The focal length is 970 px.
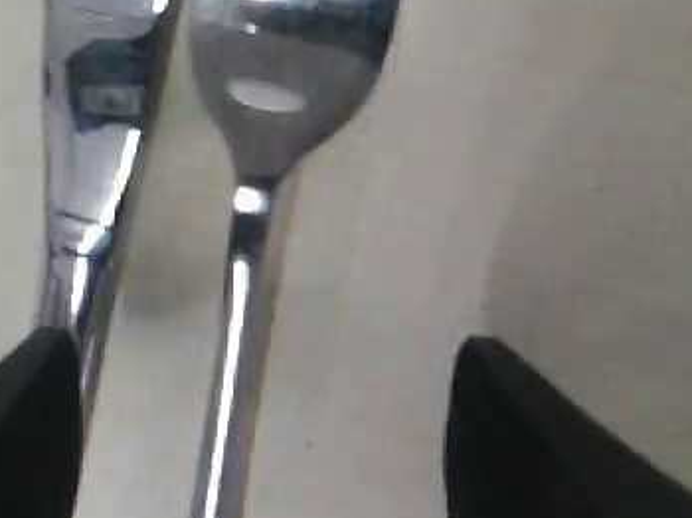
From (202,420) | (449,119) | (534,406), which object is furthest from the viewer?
(202,420)

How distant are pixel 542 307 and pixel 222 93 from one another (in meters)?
0.051

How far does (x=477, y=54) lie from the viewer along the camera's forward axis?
12.0 centimetres

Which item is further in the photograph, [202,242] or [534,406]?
[202,242]

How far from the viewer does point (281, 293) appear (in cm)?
14.0

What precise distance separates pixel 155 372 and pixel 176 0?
2.30 inches

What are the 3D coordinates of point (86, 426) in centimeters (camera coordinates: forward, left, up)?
(15.3, 4.1, -2.6)

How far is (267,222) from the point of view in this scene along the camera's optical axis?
0.134 m

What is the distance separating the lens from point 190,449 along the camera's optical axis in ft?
0.509

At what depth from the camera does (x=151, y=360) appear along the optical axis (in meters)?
0.148

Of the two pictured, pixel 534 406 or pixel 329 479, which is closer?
pixel 534 406

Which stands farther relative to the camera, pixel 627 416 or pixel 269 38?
pixel 627 416

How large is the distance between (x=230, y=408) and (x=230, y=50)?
0.056 m

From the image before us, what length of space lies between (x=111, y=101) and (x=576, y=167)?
60 mm

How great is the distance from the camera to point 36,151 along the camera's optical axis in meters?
0.133

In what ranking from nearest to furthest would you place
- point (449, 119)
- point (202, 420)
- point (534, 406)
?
point (534, 406) < point (449, 119) < point (202, 420)

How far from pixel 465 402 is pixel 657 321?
35mm

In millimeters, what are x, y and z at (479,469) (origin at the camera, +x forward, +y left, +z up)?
(110, -14, -22)

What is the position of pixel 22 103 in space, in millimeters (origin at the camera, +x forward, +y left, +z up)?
(130, 45, 21)

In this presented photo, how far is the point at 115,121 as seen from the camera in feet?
0.419

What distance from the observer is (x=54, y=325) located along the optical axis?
14.4 centimetres

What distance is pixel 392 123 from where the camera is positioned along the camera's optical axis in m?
0.125

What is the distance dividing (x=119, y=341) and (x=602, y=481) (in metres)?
0.081
